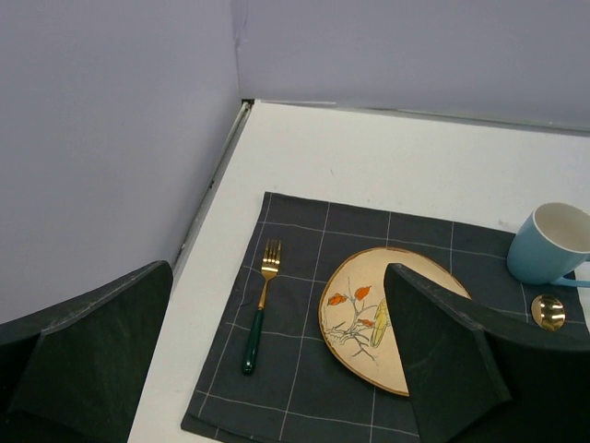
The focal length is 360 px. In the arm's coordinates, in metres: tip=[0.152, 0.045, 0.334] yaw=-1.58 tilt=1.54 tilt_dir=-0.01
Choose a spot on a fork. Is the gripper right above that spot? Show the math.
Fork: pixel (259, 305)
Where the gripper would land: (296, 418)
Error right in the image ≈ -0.048 m
Error up in the image ≈ 0.138 m
Image right, in the arm's axes = (cos(yaw), sin(yaw)) = (cos(-1.58), sin(-1.58)) = (-0.009, -1.000)
Image up, in the arm's axes = (-sin(yaw), cos(yaw)) = (1.000, -0.009)
Move = error right · image right + error up · image up = -0.048 · (-0.009, -1.000) + 0.138 · (1.000, -0.009) = (0.138, 0.047) m
New position = tip + move = (0.152, 0.045) + (0.138, 0.047) = (0.290, 0.092) m
Distance to move = √(0.138² + 0.047²) = 0.146 m
Lined up (within 0.02 m)? 0.146 ≥ 0.02, so no
